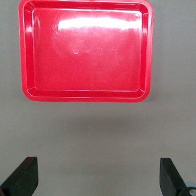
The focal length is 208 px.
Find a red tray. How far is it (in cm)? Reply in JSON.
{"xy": [85, 47], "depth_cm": 54.9}
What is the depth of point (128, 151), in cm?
59.9
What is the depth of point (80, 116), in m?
0.578
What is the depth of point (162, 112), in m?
0.586
